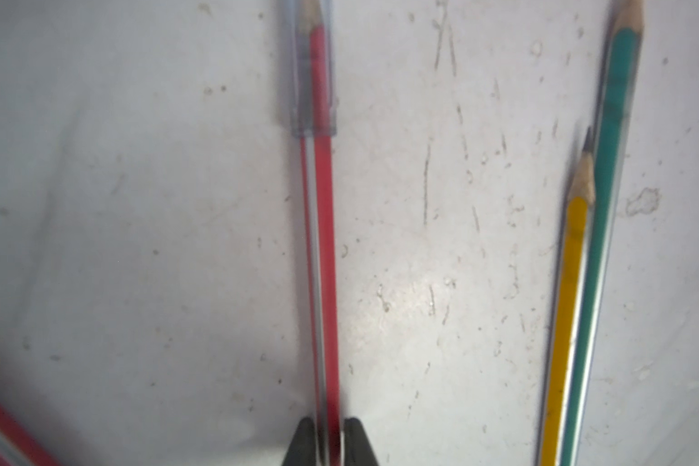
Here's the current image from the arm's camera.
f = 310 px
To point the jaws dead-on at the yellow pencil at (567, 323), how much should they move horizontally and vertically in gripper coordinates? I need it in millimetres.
The gripper should go 81 mm right and 22 mm up.
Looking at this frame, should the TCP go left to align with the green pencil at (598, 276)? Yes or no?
no
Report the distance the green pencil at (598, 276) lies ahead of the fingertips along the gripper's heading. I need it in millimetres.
26 mm more.
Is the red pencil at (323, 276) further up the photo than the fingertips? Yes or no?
Yes.
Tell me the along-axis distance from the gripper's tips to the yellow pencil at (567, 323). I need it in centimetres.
Around 2.4 cm forward.
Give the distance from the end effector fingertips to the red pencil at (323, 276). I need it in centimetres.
I estimate 4.9 cm.
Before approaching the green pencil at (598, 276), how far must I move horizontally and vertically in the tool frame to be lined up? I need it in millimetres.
To line the gripper up with the green pencil at (598, 276) in its own frame, it should move 87 mm right and 38 mm up.
